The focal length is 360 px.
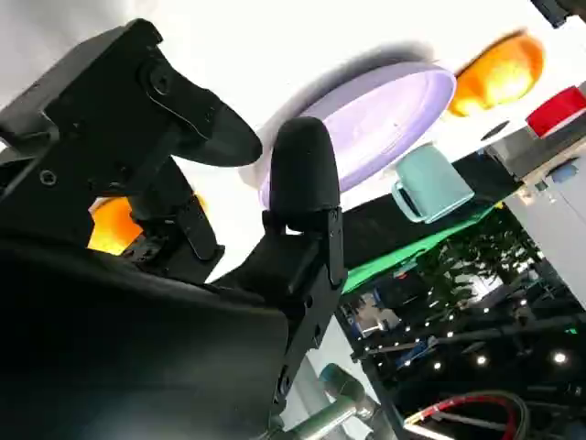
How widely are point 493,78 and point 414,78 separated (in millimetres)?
97

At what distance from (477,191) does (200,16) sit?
3.609 feet

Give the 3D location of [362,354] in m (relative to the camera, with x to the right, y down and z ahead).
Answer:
(0.164, 0.313, 0.854)

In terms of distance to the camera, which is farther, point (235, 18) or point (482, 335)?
point (482, 335)

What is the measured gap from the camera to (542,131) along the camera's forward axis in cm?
67.9

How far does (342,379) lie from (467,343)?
3.886 meters

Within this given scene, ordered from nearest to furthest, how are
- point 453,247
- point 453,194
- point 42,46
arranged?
point 42,46
point 453,194
point 453,247

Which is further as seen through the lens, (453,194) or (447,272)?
(447,272)

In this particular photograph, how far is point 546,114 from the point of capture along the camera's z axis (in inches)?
25.88

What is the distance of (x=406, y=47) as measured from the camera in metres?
0.260

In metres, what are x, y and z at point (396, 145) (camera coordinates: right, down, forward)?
(0.111, -0.085, 0.389)

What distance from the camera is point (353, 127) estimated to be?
0.338 meters

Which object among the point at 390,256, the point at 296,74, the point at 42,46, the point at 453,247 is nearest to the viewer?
the point at 42,46

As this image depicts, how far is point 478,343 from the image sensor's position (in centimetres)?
447.9

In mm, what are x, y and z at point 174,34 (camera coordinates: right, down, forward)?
(-53, -83, 157)

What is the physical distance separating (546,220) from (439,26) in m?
2.574

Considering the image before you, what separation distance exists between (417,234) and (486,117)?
0.493 metres

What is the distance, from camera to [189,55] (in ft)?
0.560

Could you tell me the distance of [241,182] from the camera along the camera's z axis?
1.051ft

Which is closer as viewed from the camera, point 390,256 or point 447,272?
point 390,256

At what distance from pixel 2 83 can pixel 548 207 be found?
8.996 ft

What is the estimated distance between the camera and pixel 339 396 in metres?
1.339

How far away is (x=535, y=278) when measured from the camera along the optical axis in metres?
4.025
